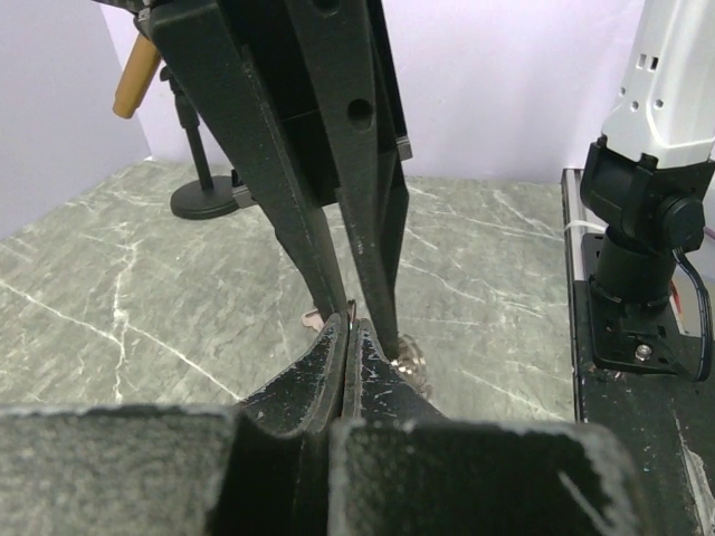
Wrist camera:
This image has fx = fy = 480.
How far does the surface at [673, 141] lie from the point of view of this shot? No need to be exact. About 33 centimetres
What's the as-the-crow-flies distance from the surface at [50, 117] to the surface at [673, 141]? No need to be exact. About 77 centimetres
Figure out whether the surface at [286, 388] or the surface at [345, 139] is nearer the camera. The surface at [286, 388]
